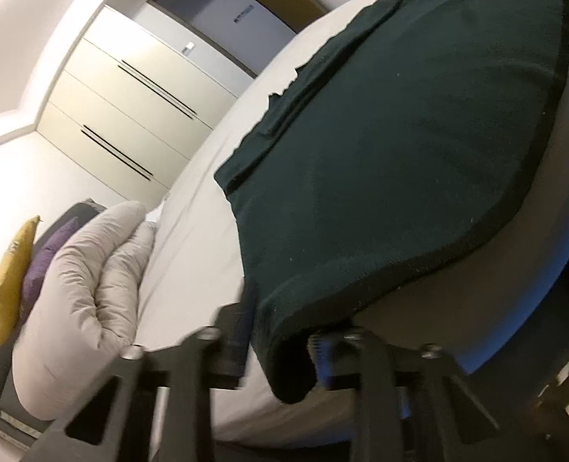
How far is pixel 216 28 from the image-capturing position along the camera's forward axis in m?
2.985

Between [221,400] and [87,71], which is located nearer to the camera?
[221,400]

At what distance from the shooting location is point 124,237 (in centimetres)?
90.1

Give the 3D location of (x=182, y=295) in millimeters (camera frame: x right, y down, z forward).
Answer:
(-176, 113, 409)

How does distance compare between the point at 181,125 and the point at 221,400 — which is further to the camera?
the point at 181,125

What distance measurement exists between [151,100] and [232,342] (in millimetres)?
2898

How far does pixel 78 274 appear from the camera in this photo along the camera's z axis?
0.539 metres

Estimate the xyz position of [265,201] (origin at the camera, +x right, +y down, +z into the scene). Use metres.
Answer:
(-0.023, -0.037, 0.319)

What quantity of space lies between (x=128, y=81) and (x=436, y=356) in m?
3.027

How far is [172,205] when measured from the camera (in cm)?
111.0

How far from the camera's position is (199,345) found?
0.077 meters

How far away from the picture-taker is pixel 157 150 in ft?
8.214

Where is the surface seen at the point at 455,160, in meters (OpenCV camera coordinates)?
(0.111, -0.044, 0.135)

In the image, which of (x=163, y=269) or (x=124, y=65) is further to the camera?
(x=124, y=65)

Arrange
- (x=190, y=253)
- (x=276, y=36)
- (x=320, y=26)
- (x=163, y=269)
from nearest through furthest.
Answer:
(x=190, y=253) → (x=163, y=269) → (x=320, y=26) → (x=276, y=36)

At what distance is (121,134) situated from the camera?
2.274 meters

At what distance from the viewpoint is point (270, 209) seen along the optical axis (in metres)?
0.295

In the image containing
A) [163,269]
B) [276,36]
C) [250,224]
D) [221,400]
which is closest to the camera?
[221,400]

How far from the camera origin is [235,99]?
2490mm

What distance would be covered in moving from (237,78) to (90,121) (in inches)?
72.63

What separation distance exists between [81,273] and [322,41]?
0.956 m

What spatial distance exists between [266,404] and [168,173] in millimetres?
2934

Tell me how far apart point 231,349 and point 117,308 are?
2.433 ft
